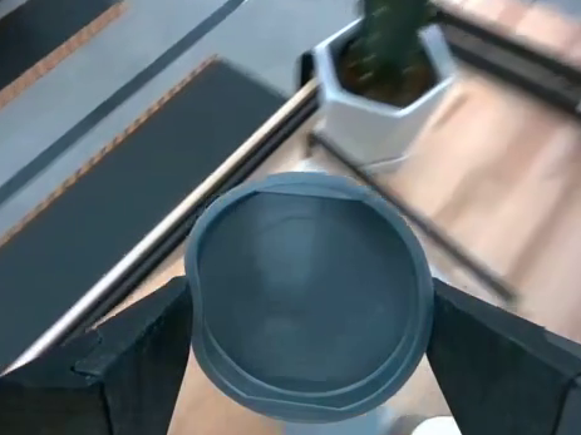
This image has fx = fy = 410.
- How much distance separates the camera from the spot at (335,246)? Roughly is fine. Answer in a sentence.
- The camera sees the spot at (335,246) at a depth of 11cm.
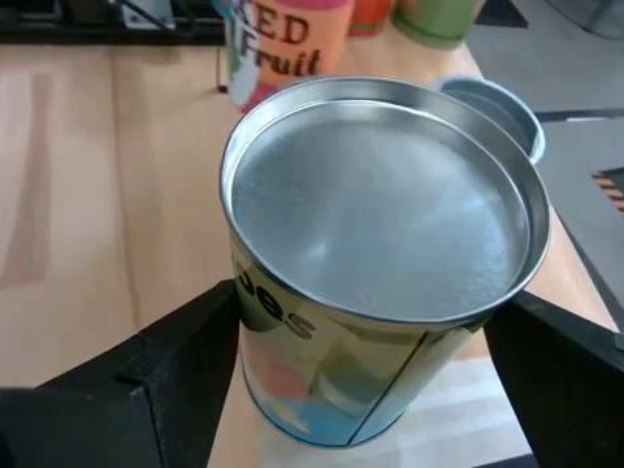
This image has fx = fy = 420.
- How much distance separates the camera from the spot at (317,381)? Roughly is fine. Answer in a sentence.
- The camera sees the spot at (317,381) at a depth of 9cm.
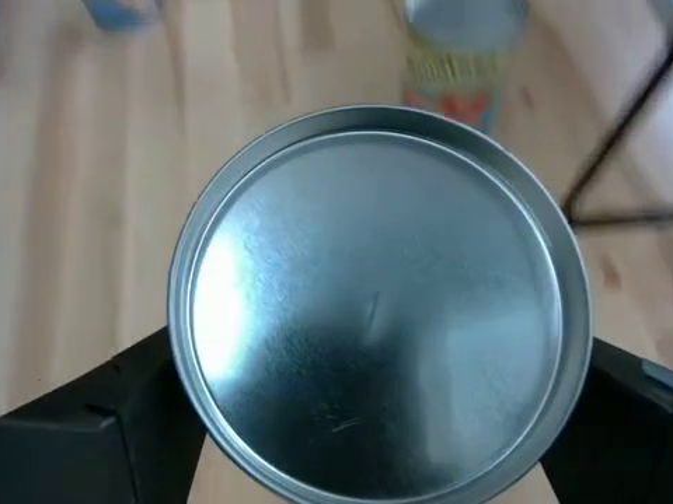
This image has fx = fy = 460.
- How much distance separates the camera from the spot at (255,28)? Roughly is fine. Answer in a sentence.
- The camera sees the spot at (255,28) at a depth of 39cm.
